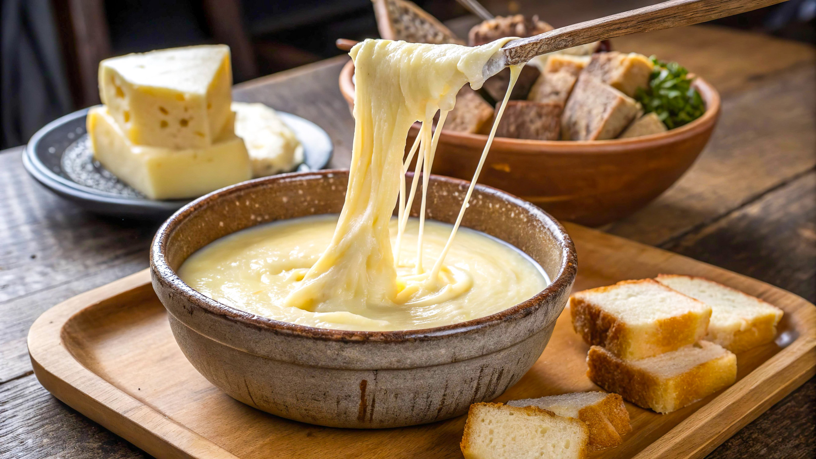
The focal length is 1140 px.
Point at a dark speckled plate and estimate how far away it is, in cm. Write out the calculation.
Pixel: (104, 187)
Opposite edges: (30, 172), (329, 155)
Span in pixels = √((329 - 30)² + (172 - 155)²) = 299 px
Physical span ≈ 17.8 cm
Distance from the camera = focal length · physical span / span in pixels = 1140 · 17.8 / 299 = 67.9 cm
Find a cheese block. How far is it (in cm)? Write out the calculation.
Pixel: (166, 162)
Opposite edges: (93, 146), (250, 177)
Span in pixels = √((250 - 93)² + (177 - 146)²) = 160 px
Physical span ≈ 9.3 cm
Distance from the camera = focal length · physical span / span in pixels = 1140 · 9.3 / 160 = 66.3 cm
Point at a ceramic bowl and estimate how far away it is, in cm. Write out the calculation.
Pixel: (359, 357)
Opposite edges: (160, 298), (555, 321)
Span in pixels = √((555 - 160)² + (321 - 298)²) = 396 px
Physical span ≈ 15.9 cm
Distance from the camera = focal length · physical span / span in pixels = 1140 · 15.9 / 396 = 45.8 cm
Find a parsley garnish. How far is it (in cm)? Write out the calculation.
Pixel: (671, 95)
Opposite edges: (650, 58), (690, 121)
Span in pixels = √((690 - 650)² + (121 - 58)²) = 75 px
Physical span ≈ 4.4 cm
Distance from the camera = focal length · physical span / span in pixels = 1140 · 4.4 / 75 = 66.9 cm
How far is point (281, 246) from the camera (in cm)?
54.7
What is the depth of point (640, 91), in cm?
68.6
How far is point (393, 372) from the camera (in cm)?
44.6
